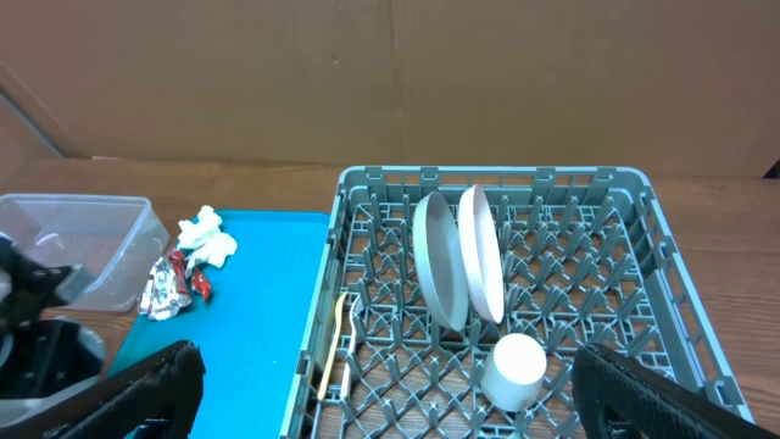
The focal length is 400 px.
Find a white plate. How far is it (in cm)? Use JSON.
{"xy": [447, 274], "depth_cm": 54.4}
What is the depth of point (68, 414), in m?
0.060
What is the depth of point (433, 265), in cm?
50.4
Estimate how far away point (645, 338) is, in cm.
51.4
